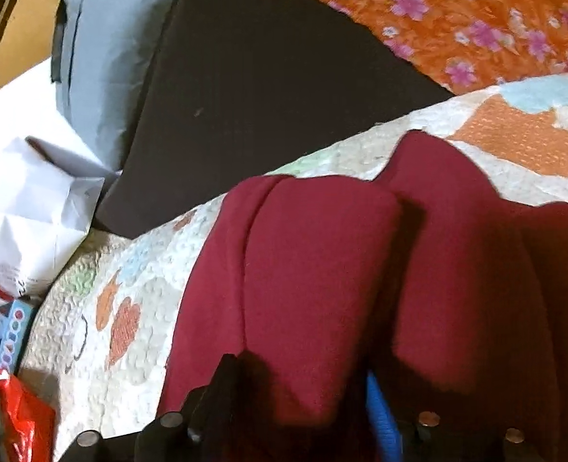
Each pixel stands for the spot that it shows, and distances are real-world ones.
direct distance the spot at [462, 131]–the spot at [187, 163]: 32.5 cm
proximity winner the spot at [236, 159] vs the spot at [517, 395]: The spot at [517, 395]
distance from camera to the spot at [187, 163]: 38.1 cm
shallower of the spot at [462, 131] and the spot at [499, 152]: The spot at [499, 152]
